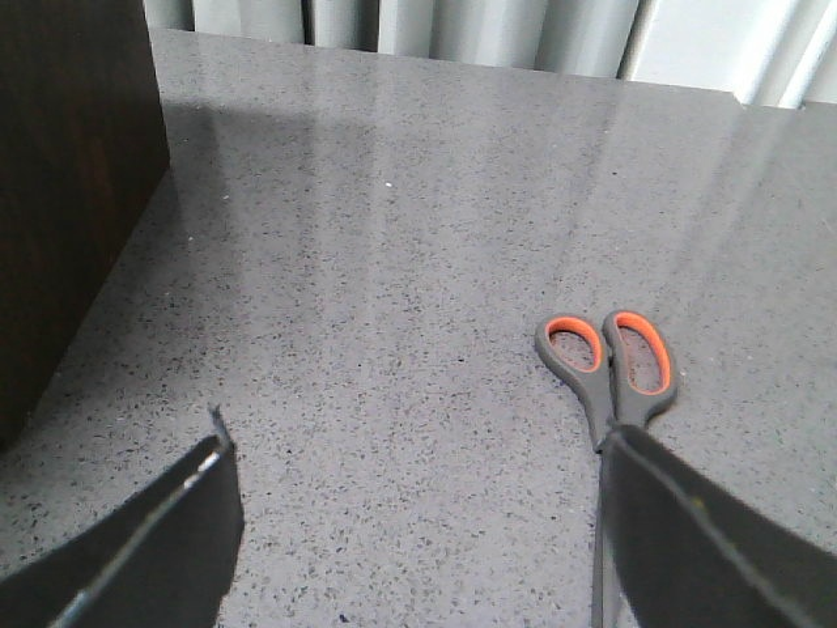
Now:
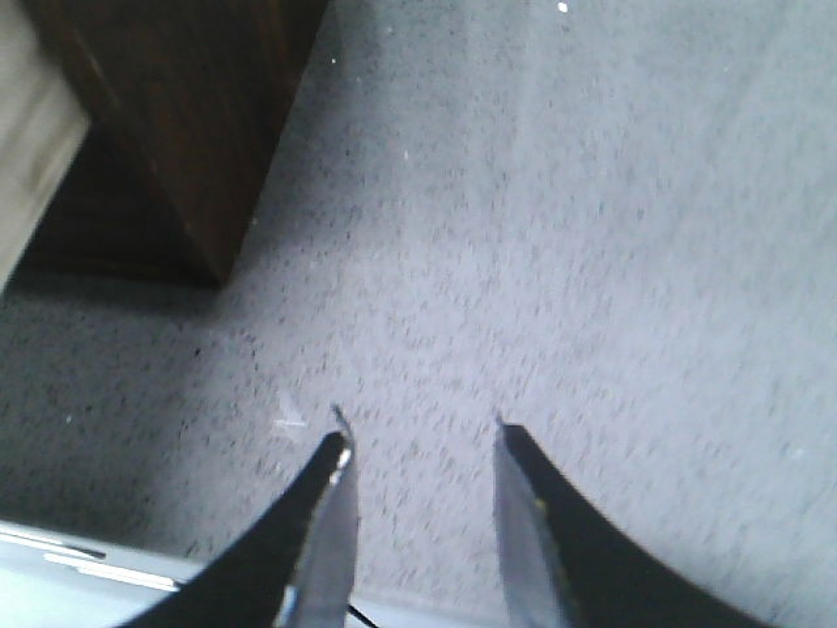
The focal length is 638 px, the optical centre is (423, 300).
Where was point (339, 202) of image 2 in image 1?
[157, 353]
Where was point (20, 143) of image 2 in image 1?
out of view
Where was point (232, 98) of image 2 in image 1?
[38, 246]
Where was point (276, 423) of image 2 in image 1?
hidden
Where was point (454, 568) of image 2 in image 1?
out of view
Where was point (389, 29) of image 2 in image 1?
[225, 196]
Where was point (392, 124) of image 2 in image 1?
[223, 279]
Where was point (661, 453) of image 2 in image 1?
[488, 598]
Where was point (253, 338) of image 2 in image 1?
[36, 505]
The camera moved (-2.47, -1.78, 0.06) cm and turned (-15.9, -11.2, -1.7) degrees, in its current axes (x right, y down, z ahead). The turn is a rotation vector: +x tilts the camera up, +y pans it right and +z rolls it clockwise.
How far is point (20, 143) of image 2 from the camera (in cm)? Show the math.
Match in image 1: out of view, so can't triangulate
Depth ≈ 19.8 cm
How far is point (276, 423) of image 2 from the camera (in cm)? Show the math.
Match in image 1: hidden, so can't triangulate
Depth ≈ 29.2 cm
